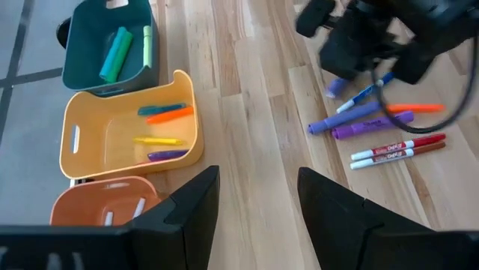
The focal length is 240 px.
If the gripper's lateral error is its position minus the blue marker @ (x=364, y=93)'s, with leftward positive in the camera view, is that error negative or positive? positive
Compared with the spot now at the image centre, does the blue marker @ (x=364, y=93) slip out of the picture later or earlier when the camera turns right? later
